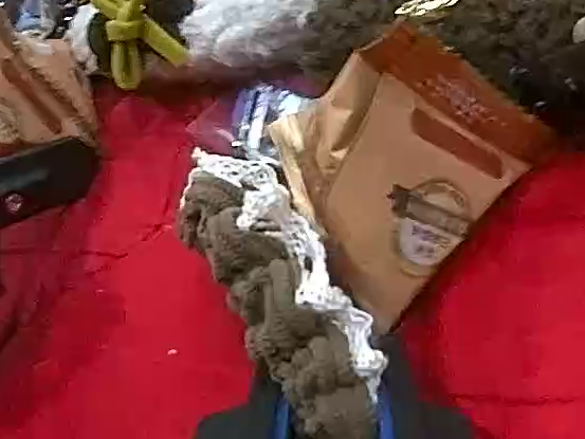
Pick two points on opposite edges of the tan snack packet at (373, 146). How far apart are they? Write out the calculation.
Physical size ≈ 3.9 cm
Endpoints: (319, 98), (468, 232)
Size in pixels = √((468 − 319)² + (232 − 98)²) = 200 px
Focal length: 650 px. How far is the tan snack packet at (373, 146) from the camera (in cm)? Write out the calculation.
Depth = focal length × physical size / size in pixels = 650 × 3.9 / 200 = 12.7 cm
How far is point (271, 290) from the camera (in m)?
0.11
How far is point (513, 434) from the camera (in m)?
0.11
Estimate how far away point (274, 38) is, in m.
0.17
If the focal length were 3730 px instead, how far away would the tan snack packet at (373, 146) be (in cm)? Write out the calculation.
Depth = focal length × physical size / size in pixels = 3730 × 3.9 / 200 = 72.7 cm
